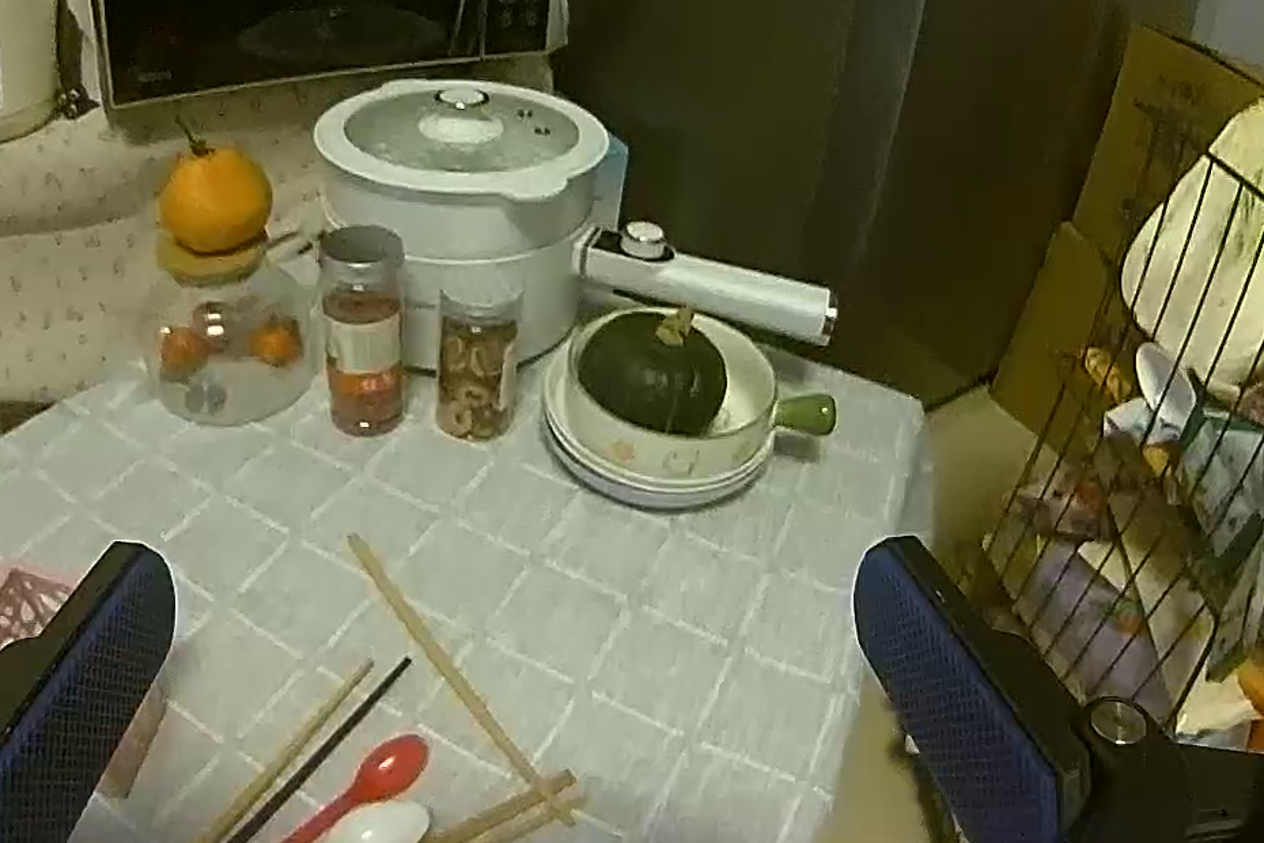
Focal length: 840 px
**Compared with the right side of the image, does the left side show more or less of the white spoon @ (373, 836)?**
More

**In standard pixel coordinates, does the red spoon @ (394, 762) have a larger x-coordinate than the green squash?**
No

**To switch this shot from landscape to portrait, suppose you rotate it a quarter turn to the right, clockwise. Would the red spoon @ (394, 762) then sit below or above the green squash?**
Above

